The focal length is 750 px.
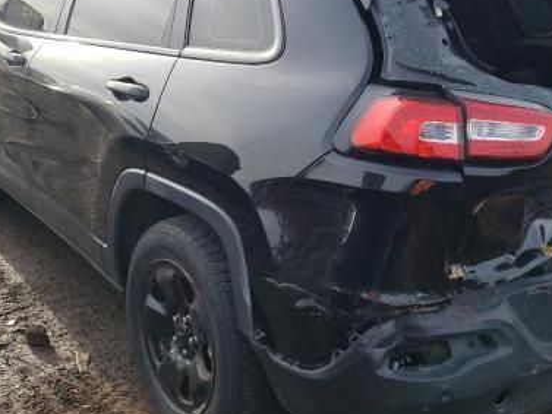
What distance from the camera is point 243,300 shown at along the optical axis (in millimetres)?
2130

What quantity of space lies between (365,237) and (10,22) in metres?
2.62

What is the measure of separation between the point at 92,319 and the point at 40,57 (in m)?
1.18

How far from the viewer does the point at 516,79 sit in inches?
81.3

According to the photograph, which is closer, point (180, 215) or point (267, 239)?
point (267, 239)

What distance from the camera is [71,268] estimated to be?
3.94 metres

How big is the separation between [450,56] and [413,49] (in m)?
0.09

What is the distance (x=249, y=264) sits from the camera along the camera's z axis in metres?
2.09

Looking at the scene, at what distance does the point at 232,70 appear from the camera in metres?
2.23

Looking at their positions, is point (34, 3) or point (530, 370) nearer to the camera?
point (530, 370)

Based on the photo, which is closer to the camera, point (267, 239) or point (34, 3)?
point (267, 239)

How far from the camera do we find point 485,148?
1.77 metres

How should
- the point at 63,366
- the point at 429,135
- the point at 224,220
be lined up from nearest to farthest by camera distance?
the point at 429,135
the point at 224,220
the point at 63,366

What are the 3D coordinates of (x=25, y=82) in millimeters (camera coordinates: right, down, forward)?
(-1095, -547, 3324)

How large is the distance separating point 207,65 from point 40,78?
116 centimetres

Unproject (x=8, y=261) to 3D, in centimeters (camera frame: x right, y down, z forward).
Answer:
(-140, 28, 399)

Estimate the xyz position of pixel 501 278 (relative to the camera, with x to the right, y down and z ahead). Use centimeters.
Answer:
(59, 19, 194)

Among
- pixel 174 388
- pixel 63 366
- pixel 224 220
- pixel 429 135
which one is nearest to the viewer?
pixel 429 135

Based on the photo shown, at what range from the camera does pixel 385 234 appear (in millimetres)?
1799

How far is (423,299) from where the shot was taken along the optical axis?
184 centimetres

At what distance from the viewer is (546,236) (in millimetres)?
2019

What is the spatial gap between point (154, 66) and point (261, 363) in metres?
1.05

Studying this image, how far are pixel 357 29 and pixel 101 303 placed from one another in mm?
2159
